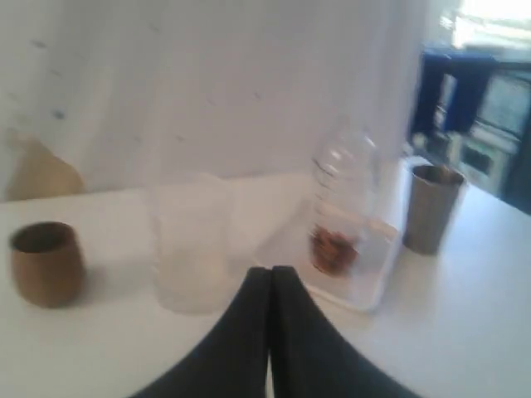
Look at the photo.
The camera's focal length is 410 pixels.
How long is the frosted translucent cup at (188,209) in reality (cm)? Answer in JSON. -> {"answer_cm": 16.6}
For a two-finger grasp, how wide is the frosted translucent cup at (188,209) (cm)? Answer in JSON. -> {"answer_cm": 8.0}
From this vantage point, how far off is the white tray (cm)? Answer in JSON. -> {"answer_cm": 54.3}
